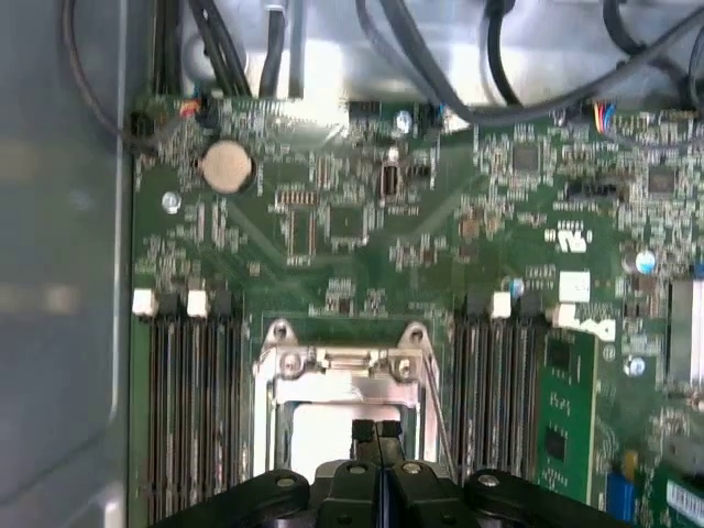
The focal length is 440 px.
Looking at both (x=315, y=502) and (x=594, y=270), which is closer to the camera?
(x=315, y=502)

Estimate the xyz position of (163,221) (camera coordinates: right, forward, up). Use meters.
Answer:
(-0.077, 0.180, 0.020)

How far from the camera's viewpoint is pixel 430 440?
0.180 metres

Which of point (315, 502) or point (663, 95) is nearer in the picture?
point (315, 502)

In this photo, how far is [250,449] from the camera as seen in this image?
18.0 centimetres

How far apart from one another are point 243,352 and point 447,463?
0.315ft

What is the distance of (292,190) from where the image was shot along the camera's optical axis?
180mm

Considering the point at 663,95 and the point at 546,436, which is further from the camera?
the point at 663,95

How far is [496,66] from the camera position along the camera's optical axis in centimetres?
18.4

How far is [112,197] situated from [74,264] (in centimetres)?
3.5

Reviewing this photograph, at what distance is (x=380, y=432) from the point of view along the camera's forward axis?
14.3 cm

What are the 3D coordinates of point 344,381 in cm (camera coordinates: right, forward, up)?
(-0.2, 17.4, -4.5)

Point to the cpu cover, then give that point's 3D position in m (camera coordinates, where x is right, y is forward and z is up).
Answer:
(347, 364), at (-0.001, 0.175, -0.038)

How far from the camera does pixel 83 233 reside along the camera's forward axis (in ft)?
0.494

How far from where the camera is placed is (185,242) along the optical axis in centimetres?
18.0

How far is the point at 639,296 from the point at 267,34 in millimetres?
198

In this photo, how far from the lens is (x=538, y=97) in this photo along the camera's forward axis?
0.194 metres

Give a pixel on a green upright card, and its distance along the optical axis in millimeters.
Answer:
(561, 406), 162 millimeters

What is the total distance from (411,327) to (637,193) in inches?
4.36
